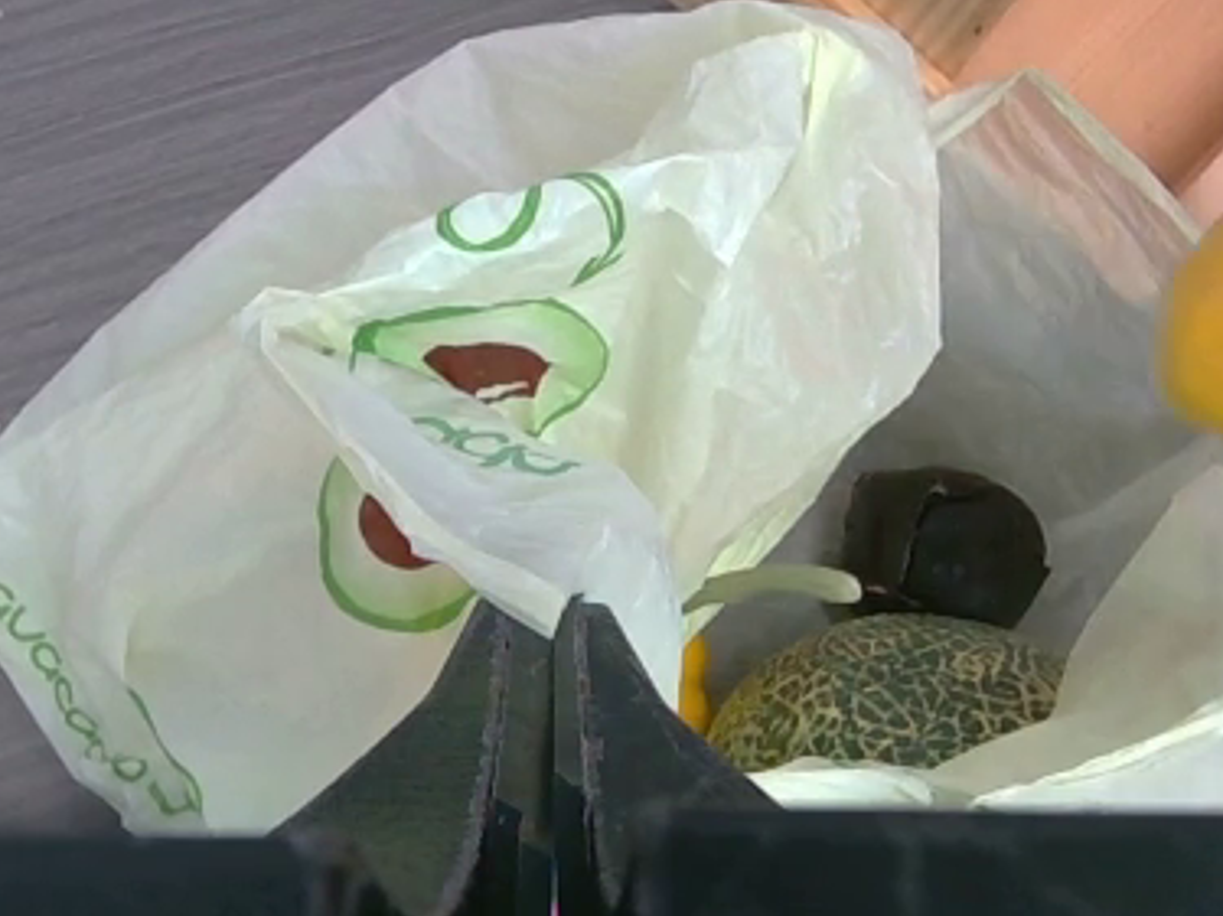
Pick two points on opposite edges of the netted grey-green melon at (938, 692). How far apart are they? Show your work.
True size ~ 7.6 cm
Opposite edges: (735, 692), (1055, 692)
Size in the image = 1055 - 735 = 320 px
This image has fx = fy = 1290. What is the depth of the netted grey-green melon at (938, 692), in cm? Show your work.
Depth = focal length * true size / size in the image = 1290 * 7.6 / 320 = 30.6 cm
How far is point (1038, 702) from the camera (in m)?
0.289
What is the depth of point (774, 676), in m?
0.317
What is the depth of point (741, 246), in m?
0.200
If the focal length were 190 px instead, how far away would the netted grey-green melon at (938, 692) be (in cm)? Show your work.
Depth = focal length * true size / size in the image = 190 * 7.6 / 320 = 4.5 cm
